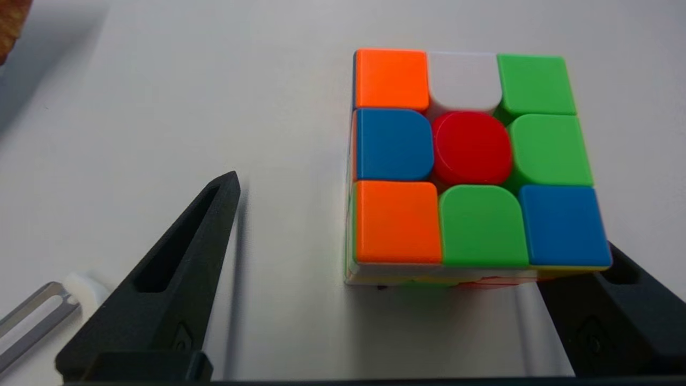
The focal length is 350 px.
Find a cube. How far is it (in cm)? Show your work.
Location: (546, 137)
Edges: (513, 155), (585, 147)
Size in pixels = sqrt((585 - 513)^2 + (155 - 147)^2) = 72 px
True size ≈ 1.8 cm
Distance = focal length * true size / size in pixels = 350 * 1.8 / 72 = 8.8 cm
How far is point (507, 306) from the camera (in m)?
0.13
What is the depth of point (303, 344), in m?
0.12
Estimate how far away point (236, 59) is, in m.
0.16
